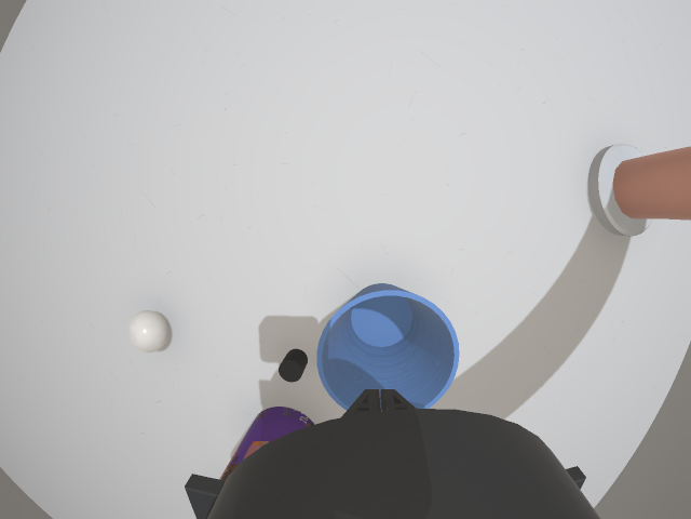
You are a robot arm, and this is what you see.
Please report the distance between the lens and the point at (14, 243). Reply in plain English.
The range from the camera to the point at (14, 243) is 299 millimeters.
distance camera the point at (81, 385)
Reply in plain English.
The distance between the lens and the point at (81, 385) is 308 millimeters.
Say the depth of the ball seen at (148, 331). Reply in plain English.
The camera's distance to the ball seen at (148, 331) comes out to 254 millimeters.
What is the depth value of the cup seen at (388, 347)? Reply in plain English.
The z-distance from the camera to the cup seen at (388, 347) is 270 millimeters.
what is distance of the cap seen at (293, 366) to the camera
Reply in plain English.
The picture puts the cap seen at (293, 366) at a depth of 256 millimeters.
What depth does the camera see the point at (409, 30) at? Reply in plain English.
The point at (409, 30) sits 249 millimeters from the camera.
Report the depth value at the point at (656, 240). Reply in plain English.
The point at (656, 240) has a depth from the camera of 249 millimeters.
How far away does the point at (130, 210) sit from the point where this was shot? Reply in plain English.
From the lens, the point at (130, 210) is about 281 millimeters away.
